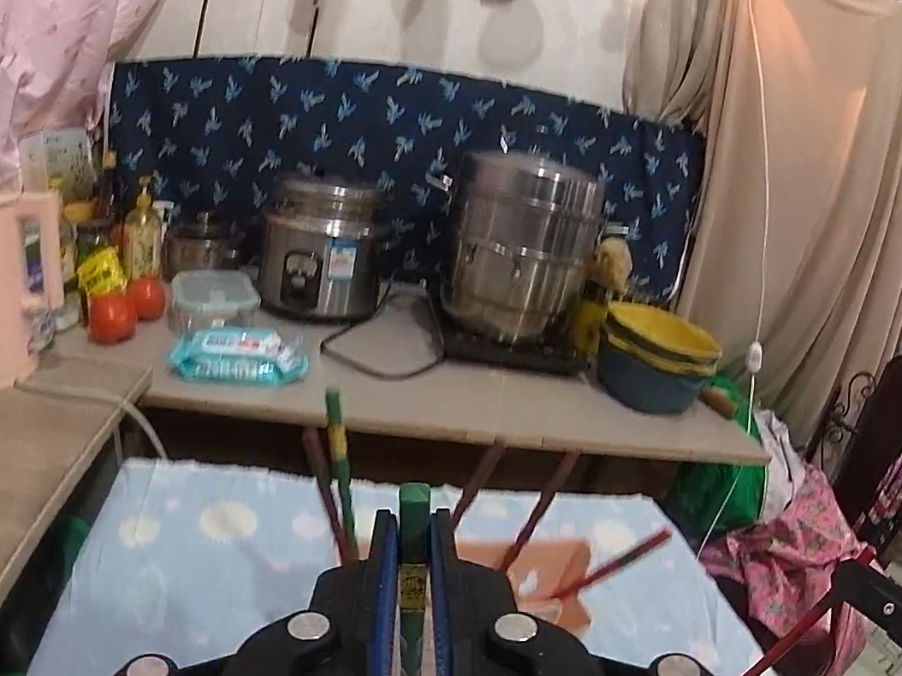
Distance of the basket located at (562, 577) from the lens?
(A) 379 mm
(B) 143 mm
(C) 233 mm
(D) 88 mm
(A)

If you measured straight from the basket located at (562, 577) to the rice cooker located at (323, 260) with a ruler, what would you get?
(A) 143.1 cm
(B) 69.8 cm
(B)

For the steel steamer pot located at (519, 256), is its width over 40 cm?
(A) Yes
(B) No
(B)

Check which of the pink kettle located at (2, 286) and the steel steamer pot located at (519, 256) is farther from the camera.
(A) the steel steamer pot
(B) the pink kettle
(A)

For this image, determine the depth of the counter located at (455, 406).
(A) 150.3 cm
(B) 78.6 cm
(B)

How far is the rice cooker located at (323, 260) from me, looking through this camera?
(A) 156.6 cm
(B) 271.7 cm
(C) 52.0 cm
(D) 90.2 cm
(D)

